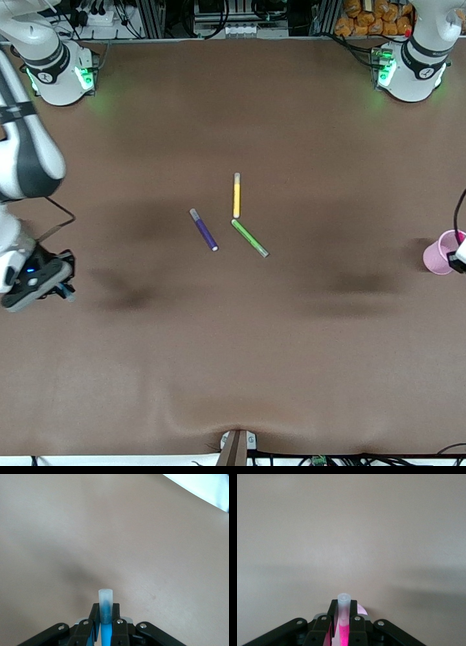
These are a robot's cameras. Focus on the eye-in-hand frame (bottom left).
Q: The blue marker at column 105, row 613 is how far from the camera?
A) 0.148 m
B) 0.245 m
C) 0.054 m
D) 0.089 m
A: A
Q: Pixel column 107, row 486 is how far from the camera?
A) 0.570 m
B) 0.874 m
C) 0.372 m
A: C
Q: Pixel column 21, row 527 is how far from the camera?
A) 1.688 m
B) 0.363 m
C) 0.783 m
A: B
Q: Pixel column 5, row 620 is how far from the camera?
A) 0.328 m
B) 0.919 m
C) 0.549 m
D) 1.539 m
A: A
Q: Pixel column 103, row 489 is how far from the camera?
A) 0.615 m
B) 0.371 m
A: B
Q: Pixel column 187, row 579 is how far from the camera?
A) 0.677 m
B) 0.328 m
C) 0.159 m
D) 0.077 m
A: B
